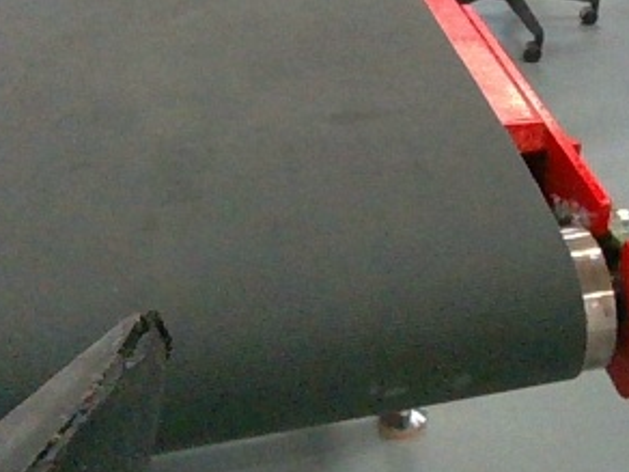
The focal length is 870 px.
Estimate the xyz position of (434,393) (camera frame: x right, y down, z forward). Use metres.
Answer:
(0.066, 0.086, 0.478)

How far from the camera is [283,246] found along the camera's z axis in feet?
1.629

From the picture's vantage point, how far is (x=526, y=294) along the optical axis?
0.470 meters

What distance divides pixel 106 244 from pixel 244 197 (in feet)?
0.275

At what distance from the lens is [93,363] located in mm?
92

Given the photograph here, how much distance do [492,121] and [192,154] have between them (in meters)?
0.205

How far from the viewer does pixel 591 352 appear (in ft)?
1.582

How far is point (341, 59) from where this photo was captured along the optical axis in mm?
699

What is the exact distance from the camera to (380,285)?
0.466 meters

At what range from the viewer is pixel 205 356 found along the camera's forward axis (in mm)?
451

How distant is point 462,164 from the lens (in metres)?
0.554

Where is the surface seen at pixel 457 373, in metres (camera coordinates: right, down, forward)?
(0.078, 0.075, 0.472)

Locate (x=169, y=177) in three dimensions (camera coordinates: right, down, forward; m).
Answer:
(-0.090, -0.037, 0.562)

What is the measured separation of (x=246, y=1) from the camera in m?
0.816

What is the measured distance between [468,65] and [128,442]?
0.618 meters
